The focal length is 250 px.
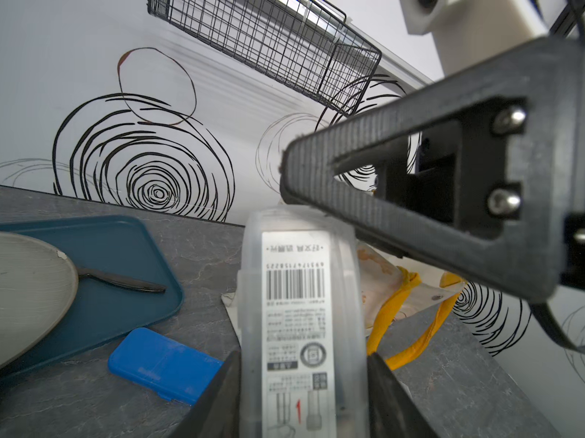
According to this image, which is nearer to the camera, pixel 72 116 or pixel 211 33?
pixel 211 33

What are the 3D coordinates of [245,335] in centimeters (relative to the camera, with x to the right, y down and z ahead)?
(-1.5, 3.5, 7.9)

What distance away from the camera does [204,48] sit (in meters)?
0.436

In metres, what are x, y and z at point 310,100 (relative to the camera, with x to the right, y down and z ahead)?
(0.039, -0.236, 0.524)

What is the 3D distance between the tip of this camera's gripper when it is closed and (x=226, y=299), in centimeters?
33.2

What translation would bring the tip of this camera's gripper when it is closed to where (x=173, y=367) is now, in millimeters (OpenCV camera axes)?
(-138, 105, 187)

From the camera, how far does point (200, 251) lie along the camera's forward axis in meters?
0.465

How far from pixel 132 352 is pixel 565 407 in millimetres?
779

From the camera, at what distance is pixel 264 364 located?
0.073 m

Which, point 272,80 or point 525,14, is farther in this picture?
point 272,80

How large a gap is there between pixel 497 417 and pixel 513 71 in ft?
1.906

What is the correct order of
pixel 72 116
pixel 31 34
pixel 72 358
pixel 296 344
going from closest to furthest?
pixel 296 344 < pixel 72 358 < pixel 31 34 < pixel 72 116

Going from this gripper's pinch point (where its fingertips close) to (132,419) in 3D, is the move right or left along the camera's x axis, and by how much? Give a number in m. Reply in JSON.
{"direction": "left", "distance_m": 0.162}

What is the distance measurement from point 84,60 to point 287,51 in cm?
32.3

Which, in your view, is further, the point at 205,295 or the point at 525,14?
the point at 205,295

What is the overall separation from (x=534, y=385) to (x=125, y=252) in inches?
33.59

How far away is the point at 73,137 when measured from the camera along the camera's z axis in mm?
451

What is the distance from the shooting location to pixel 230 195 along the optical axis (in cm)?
58.4

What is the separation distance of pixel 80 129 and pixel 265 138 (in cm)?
32.5

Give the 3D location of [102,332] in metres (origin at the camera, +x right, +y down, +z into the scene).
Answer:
(-0.221, 0.125, 0.299)

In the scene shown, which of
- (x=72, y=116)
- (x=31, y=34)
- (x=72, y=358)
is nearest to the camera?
(x=72, y=358)

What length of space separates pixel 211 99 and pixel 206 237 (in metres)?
0.251

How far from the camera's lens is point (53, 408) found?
9.26 inches

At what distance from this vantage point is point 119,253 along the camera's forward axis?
39.3 centimetres

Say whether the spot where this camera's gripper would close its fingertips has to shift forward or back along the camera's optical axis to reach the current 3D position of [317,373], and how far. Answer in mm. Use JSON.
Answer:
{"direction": "back", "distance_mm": 23}

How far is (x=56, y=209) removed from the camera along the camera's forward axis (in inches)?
16.69

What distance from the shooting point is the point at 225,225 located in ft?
1.838
